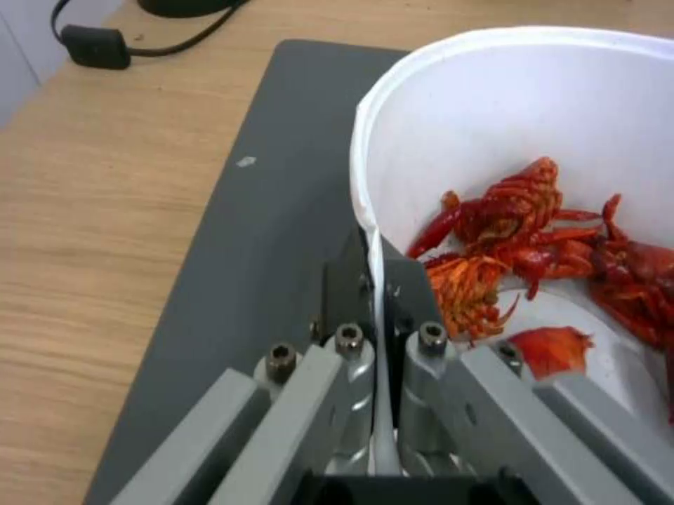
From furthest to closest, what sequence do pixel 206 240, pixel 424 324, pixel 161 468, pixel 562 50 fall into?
1. pixel 206 240
2. pixel 562 50
3. pixel 424 324
4. pixel 161 468

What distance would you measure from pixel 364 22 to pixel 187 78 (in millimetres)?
196

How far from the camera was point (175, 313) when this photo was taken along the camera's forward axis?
0.197m

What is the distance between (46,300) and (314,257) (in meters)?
0.164

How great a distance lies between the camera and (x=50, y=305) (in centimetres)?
20.2

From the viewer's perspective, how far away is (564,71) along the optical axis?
186mm

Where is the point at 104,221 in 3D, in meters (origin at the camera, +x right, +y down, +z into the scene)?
(-0.163, -0.016, 0.235)

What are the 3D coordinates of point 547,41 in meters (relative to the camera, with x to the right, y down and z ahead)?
(0.113, -0.085, 0.182)

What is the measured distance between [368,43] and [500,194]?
21.5 cm

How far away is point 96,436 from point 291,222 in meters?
0.139

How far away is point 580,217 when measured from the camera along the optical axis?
20.9 cm

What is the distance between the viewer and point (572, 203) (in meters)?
0.210

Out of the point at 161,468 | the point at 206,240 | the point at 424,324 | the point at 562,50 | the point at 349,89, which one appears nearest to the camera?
the point at 161,468

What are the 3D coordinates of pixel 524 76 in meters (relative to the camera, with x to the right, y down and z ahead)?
(0.104, -0.073, 0.189)

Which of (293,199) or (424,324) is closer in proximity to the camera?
(424,324)

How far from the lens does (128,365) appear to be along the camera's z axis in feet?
0.601

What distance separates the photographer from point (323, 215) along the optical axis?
9.30 inches

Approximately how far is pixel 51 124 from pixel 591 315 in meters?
0.426

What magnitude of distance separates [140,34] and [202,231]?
25.9 cm

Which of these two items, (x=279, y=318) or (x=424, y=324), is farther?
(x=279, y=318)

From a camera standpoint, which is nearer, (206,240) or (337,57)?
(206,240)

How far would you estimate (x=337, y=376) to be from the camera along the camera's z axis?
0.274 feet

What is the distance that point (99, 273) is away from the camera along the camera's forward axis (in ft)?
0.698
